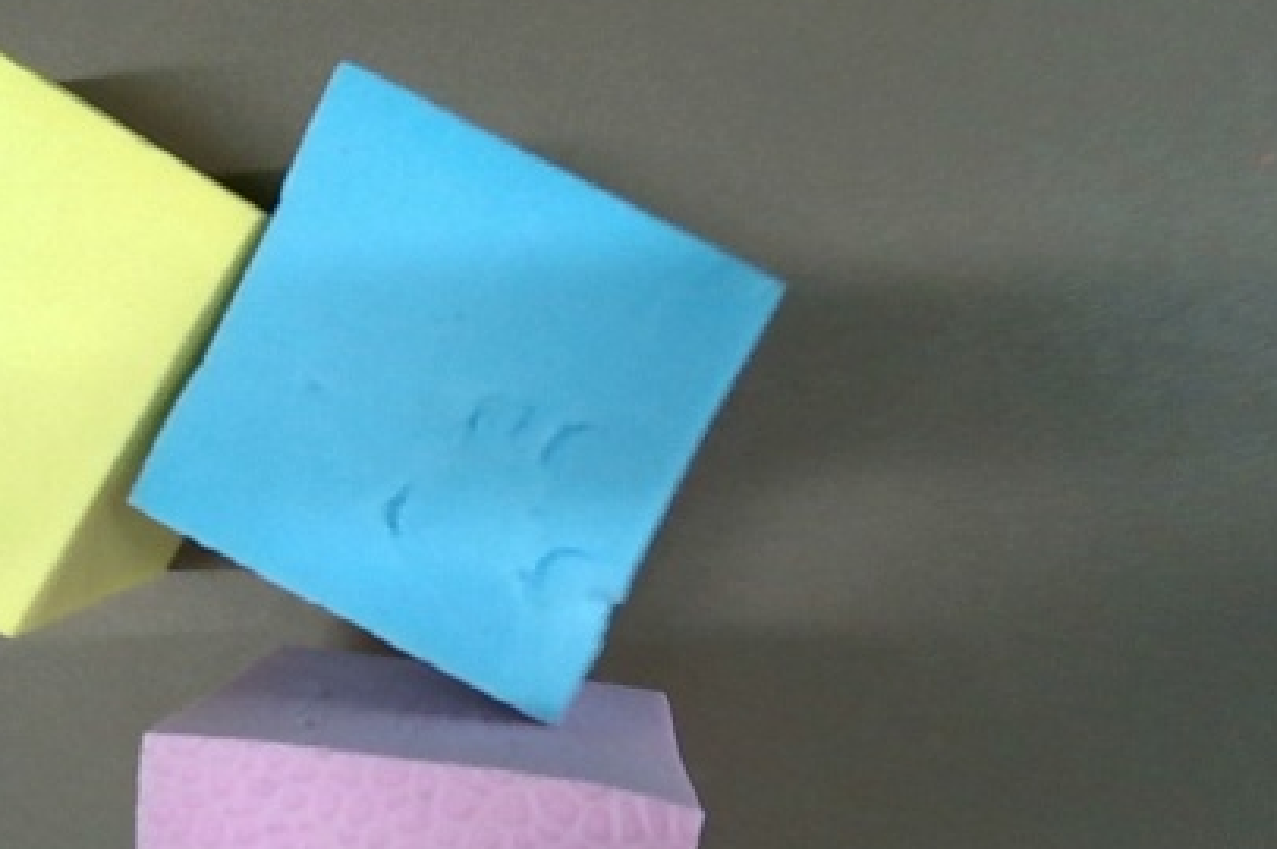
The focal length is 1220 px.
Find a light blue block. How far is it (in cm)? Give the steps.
Location: (438, 422)
Edge pixels: (340, 612), (562, 175)
Size in the image = √((562 - 340)² + (612 - 175)²) = 490 px
Real size ≈ 6.0 cm
Depth = focal length · real size / size in the image = 1220 · 6.0 / 490 = 14.9 cm
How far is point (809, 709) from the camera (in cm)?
20.6
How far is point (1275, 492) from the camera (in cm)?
19.9
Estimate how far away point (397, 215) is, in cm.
14.7
